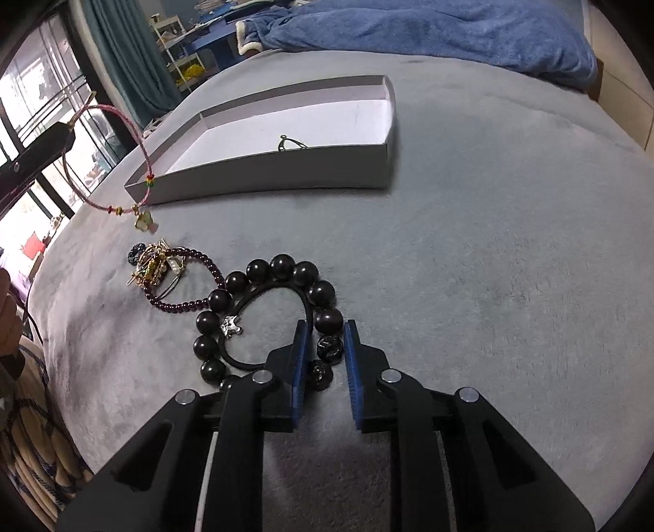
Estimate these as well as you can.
How far does the camera sit from the tray at pixel (x=286, y=168)? Round it. Answer in a sentence.

The tray at pixel (x=286, y=168) is at a depth of 17 cm.

which one is more distant the spot at pixel (x=345, y=57) or the spot at pixel (x=199, y=237)
Answer in a sentence.

When the spot at pixel (x=345, y=57) and the spot at pixel (x=199, y=237) are compared by camera distance, the farther is the spot at pixel (x=345, y=57).

What depth would a depth sensor at the camera report for the spot at pixel (x=518, y=269)? Round it. Answer in a sentence.

The spot at pixel (x=518, y=269) appears at a camera distance of 11 cm.

From the camera, how far is the spot at pixel (x=367, y=66)? Round it. Answer in a sentence.

The camera depth at the spot at pixel (x=367, y=66) is 42 cm.

